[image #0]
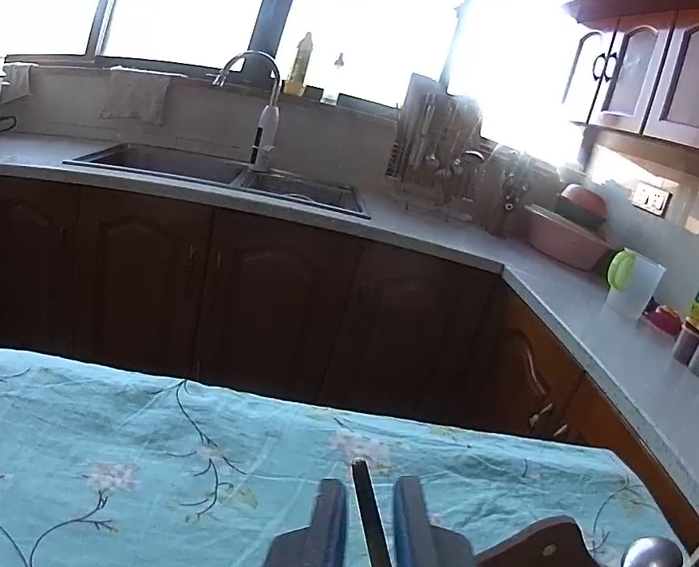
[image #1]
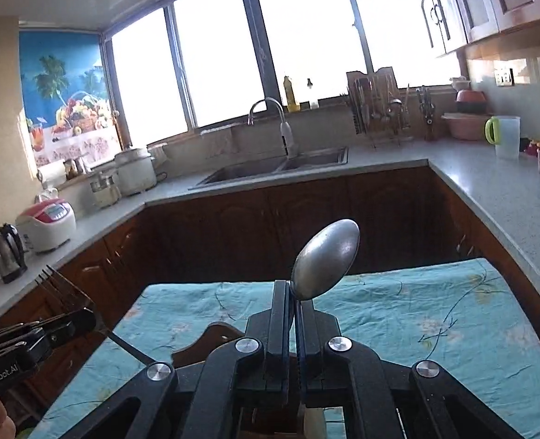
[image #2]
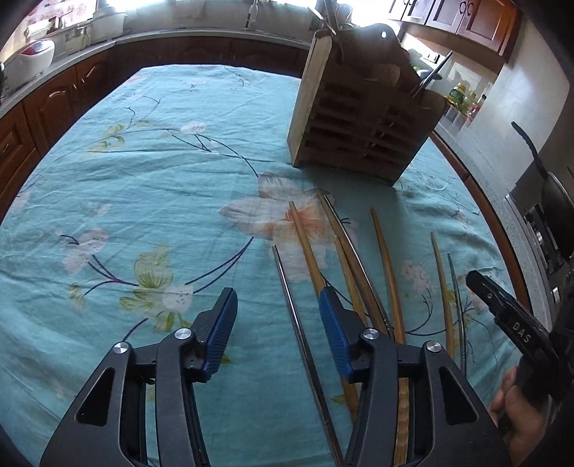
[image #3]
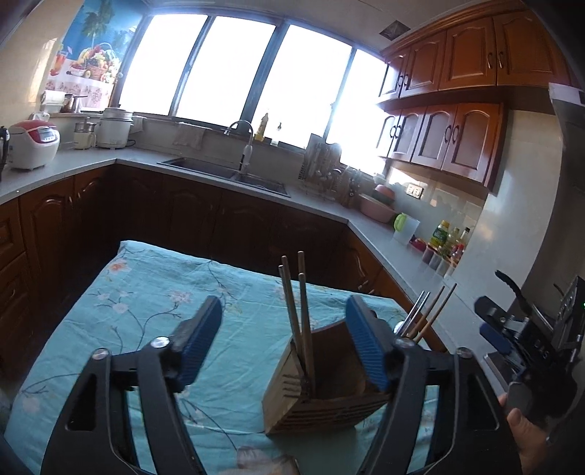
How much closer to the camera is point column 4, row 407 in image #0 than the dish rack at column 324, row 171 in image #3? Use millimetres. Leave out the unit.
1118
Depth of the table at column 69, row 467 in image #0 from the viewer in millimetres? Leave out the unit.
335
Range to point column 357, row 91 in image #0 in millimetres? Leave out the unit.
1710
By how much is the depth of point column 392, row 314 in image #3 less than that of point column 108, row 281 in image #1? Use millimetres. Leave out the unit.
624
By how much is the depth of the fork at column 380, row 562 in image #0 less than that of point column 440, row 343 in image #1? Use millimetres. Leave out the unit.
211
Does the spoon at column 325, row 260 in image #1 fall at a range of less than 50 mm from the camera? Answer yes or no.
No
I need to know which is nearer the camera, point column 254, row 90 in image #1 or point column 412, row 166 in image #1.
point column 412, row 166 in image #1
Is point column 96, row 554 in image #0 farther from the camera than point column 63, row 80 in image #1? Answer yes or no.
No
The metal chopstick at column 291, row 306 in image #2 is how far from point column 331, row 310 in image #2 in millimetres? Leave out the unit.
46
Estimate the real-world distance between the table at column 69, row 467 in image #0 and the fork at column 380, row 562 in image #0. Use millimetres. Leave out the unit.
334
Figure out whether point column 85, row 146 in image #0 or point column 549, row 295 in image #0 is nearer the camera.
point column 549, row 295 in image #0
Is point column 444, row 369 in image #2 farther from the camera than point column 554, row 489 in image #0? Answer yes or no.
No
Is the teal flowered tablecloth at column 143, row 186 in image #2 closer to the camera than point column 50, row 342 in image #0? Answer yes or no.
Yes
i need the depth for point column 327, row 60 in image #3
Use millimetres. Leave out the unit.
1472
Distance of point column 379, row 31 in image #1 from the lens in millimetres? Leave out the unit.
1438
